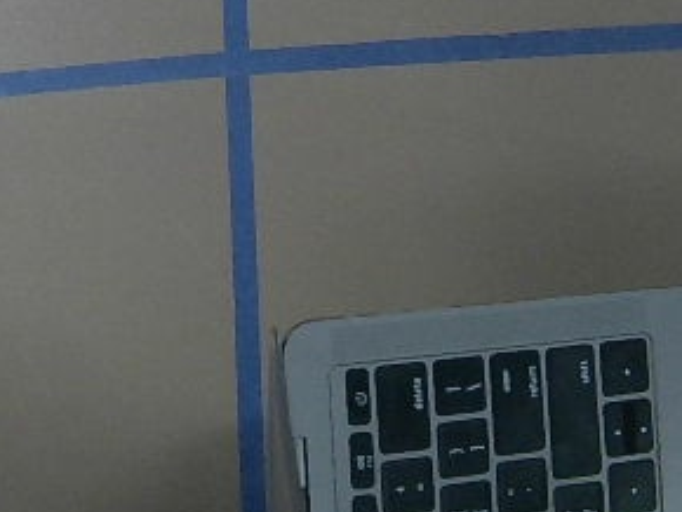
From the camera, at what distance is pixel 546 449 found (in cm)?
36.0

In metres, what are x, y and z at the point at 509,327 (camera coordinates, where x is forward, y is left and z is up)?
(0.356, -0.053, -0.023)

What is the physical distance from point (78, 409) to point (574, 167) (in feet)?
0.707

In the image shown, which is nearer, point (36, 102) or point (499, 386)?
point (499, 386)

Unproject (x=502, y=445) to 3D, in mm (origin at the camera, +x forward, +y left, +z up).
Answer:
(356, -50, -60)

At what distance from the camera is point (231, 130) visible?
0.429 m

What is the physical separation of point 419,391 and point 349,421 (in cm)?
2.4

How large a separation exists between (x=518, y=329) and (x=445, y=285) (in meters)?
0.066

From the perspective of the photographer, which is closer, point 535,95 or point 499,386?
point 499,386

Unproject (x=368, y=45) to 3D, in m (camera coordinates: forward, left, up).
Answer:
(0.424, -0.010, 0.082)

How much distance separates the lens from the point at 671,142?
414mm

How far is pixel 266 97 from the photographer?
16.84 inches

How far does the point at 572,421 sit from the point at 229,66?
0.186 meters

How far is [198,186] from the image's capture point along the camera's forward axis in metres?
0.430

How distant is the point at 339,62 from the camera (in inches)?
16.74

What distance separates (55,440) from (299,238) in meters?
0.130

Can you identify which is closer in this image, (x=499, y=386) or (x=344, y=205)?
(x=499, y=386)

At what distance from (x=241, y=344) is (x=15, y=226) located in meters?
0.106

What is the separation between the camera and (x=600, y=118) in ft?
1.364

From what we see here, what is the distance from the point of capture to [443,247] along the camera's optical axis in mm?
420

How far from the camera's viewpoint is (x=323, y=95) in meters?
0.425
